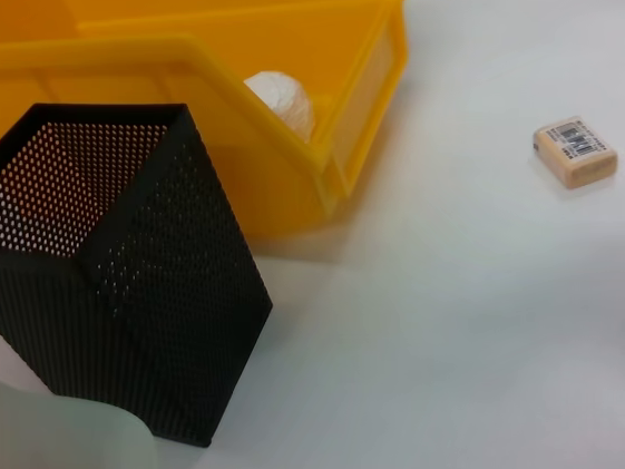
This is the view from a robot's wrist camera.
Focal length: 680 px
Farther one, the eraser or the pen holder? Return JSON.
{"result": "eraser"}
Farther one, the bin or the paper ball? Return JSON.
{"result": "paper ball"}
4.7 cm wide hole, the eraser pass or not
Return JSON.
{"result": true}
How far is the paper ball at (x=280, y=99) from the pen holder at (x=101, y=300), in centimetres? Return JSON.
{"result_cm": 16.9}
